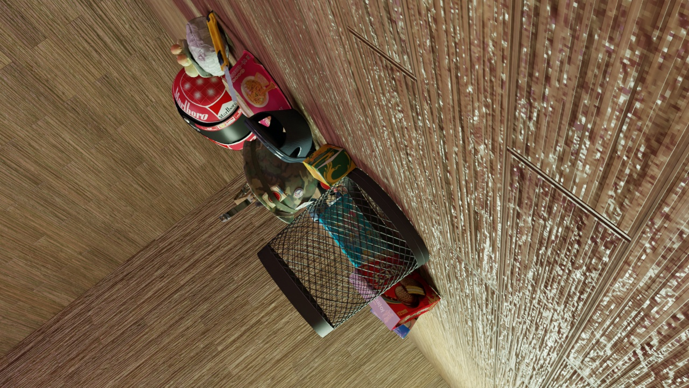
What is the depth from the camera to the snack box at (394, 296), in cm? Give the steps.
Opposite edges: (369, 261), (415, 319)
Actual size parallel to the image plane ≈ 15.2 cm
Apparent size = √((415 − 369)² + (319 − 261)²) = 74 px
Focal length ≈ 490 px
Distance = focal length × actual size / apparent size = 490 × 15.2 / 74 = 100.6 cm
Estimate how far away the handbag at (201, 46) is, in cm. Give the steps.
Opposite edges: (190, 20), (208, 77)
Actual size parallel to the image plane ≈ 13.9 cm
Apparent size = √((208 − 190)² + (77 − 20)²) = 60 px
Distance = focal length × actual size / apparent size = 490 × 13.9 / 60 = 113.5 cm
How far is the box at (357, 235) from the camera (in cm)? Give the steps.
Opposite edges: (330, 204), (373, 259)
Actual size parallel to the image plane ≈ 16.6 cm
Apparent size = √((373 − 330)² + (259 − 204)²) = 70 px
Distance = focal length × actual size / apparent size = 490 × 16.6 / 70 = 116.2 cm
